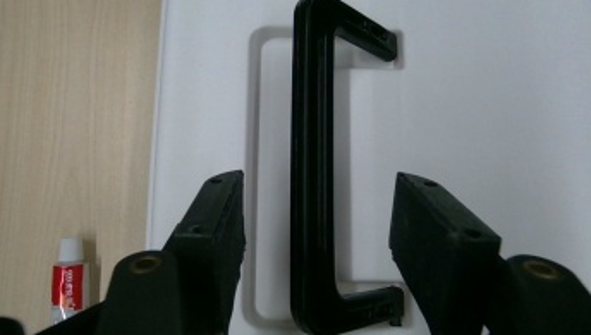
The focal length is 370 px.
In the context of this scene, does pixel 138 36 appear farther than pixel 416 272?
Yes

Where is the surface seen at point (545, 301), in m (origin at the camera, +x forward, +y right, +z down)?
(0.058, 0.038, 0.020)

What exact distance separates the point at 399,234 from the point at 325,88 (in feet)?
0.135

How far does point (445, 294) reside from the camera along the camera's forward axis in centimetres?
7.2

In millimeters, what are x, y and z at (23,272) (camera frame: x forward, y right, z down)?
(254, -193, 74)

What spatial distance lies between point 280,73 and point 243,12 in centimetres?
2.8

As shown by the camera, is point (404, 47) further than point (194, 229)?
Yes

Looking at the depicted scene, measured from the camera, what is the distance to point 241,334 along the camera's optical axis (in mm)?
126

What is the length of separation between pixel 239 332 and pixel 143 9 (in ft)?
0.869

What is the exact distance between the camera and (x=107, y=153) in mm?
271

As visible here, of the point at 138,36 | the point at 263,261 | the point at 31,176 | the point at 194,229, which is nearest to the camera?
the point at 194,229

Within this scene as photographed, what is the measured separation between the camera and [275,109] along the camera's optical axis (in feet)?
0.461

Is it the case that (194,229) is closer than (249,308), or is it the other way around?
(194,229)

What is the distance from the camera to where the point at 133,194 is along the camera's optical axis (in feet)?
0.881

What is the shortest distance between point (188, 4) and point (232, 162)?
0.064m

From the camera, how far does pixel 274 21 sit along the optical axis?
145 mm

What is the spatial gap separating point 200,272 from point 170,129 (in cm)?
7.8

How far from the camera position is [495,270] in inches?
2.70

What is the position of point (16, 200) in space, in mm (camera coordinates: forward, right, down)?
(261, -202, 24)

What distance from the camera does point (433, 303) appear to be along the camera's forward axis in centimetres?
7.6

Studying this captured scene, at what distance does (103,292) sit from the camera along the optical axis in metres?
0.257

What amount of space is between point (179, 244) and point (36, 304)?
10.05 inches

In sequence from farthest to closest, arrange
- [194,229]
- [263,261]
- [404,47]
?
[404,47] → [263,261] → [194,229]
